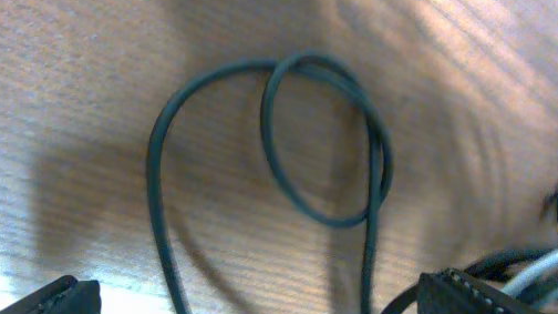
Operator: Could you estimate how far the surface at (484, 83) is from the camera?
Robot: 7.7 inches
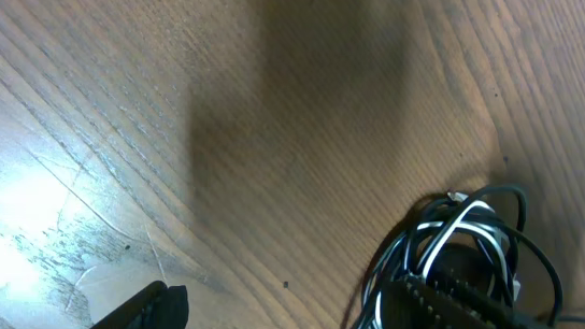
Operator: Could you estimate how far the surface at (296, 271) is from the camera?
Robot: 7.9 inches
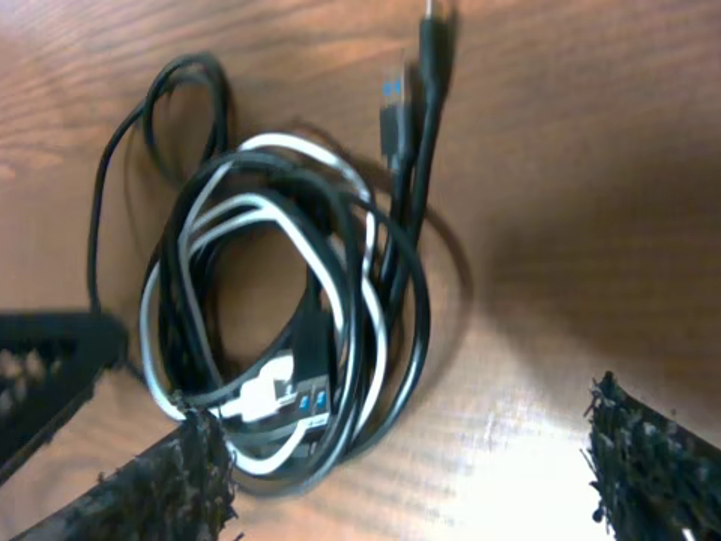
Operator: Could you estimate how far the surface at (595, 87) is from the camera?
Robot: 5.3 inches
